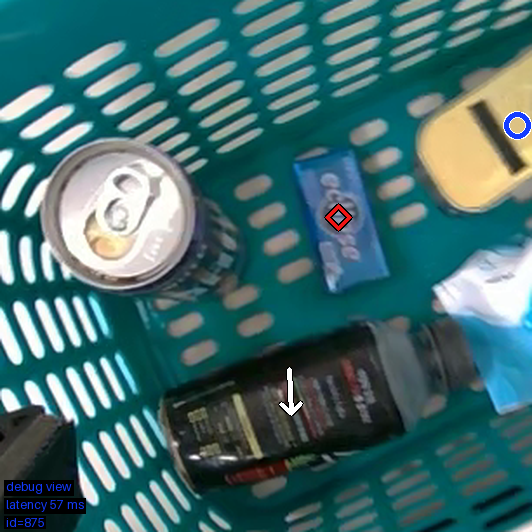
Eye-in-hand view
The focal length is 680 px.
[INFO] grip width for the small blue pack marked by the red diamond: 0.035 metres
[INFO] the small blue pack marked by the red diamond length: 0.073 metres
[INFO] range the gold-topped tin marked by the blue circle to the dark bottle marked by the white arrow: 0.186 metres
